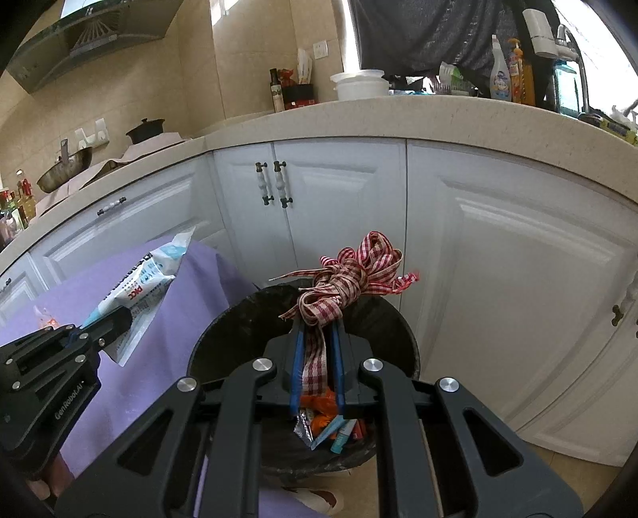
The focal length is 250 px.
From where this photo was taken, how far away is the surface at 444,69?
By my estimate, the surface at 444,69 is 21.5 inches from the camera.
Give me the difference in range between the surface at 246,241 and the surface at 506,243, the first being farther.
The distance from the camera to the surface at 246,241 exceeds that to the surface at 506,243 by 25.4 inches.
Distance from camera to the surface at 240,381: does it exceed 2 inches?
yep
